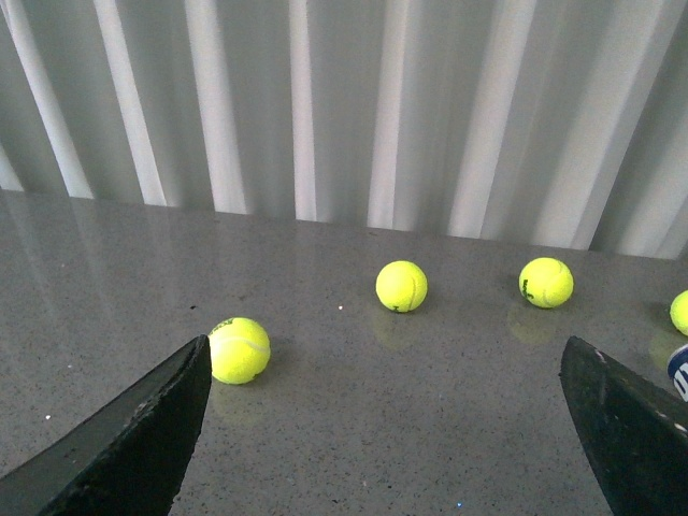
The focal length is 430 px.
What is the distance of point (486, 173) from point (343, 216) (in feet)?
0.840

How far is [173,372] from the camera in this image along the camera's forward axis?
0.083 m

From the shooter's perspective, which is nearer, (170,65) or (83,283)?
(83,283)

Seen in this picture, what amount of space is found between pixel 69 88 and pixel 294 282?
520 mm

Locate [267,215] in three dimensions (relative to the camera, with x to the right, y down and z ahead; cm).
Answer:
(-14.3, -9.2, 80.9)

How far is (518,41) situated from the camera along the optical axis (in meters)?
0.581

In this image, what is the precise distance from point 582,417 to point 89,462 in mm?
93

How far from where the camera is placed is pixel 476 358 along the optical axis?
49.9cm

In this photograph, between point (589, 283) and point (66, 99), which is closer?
point (589, 283)

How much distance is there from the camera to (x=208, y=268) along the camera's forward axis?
24.87 inches

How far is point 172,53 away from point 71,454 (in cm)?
74.9

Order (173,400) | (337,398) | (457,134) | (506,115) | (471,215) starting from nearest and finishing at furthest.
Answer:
(173,400)
(337,398)
(506,115)
(457,134)
(471,215)

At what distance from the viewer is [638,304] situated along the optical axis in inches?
24.22

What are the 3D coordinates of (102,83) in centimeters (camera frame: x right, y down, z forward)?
(-40.2, -30.2, 71.0)

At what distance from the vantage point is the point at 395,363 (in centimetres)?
48.4

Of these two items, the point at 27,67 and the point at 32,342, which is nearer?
the point at 32,342

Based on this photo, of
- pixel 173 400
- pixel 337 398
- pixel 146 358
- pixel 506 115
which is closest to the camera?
pixel 173 400

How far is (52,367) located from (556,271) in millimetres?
607

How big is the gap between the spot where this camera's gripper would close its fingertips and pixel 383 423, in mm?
340

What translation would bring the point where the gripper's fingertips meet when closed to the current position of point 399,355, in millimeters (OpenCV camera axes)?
(56, 84, 395)

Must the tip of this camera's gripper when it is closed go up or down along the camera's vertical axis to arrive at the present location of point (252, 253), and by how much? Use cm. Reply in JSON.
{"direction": "up", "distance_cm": 3.9}

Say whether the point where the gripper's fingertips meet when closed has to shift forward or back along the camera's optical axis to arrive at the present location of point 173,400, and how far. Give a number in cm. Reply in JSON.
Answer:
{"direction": "back", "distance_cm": 2.1}

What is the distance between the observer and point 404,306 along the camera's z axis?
54.1cm

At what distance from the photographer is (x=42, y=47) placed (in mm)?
673

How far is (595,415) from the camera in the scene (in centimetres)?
8.7

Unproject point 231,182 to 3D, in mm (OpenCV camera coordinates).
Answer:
(-199, -146, 765)

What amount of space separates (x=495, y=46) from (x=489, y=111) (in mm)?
88
